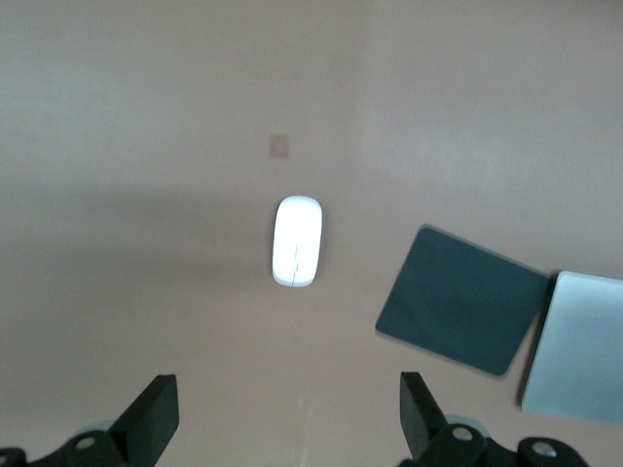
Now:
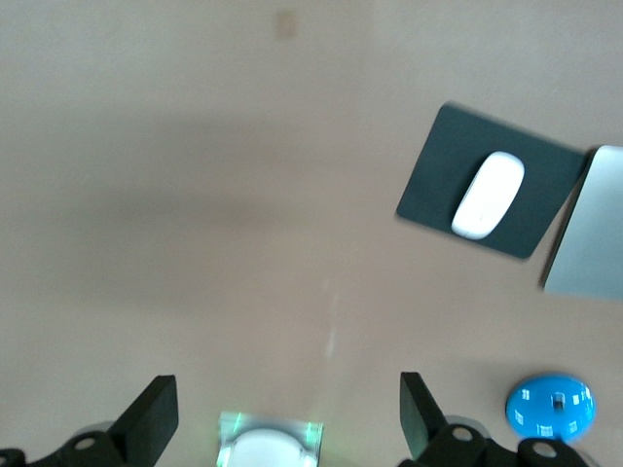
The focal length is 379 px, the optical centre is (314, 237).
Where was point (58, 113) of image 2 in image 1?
[34, 209]
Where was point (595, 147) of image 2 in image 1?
[556, 271]
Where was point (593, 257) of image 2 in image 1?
[564, 376]
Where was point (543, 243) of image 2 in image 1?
[516, 361]
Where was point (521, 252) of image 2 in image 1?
[496, 369]
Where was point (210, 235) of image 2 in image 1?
[180, 343]
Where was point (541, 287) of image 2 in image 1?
[519, 406]
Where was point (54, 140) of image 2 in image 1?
[22, 236]
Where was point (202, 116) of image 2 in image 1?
[188, 222]
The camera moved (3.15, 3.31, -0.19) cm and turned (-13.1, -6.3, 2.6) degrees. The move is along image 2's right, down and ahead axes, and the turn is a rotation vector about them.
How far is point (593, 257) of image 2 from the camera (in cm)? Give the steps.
Match in image 1: (564, 376)
Lens distortion: small
Corrected for the turn = (564, 376) rotated by (13.1, 6.3, -2.6) degrees = (617, 279)
Shift in x = 617 - 593 = 24 px
Pixels from centre = 617 - 314 = 303 px
Depth = (focal length · move right - pixels from centre · move ahead) / shift = (379 · 3.15 - 303 · (-0.19)) / 24 = (1193.85 - (-57.57)) / 24 = 1251.42 / 24 = 52.1 cm
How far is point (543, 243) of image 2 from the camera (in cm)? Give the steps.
Match in image 1: (516, 361)
Lens distortion: small
Corrected for the turn = (516, 361) rotated by (13.1, 6.3, -2.6) degrees = (566, 265)
Shift in x = 566 - 543 = 23 px
Pixels from centre = 566 - 314 = 252 px
Depth = (focal length · move right - pixels from centre · move ahead) / shift = (379 · 3.15 - 252 · (-0.19)) / 23 = (1193.85 - (-47.88)) / 23 = 1241.73 / 23 = 54.0 cm
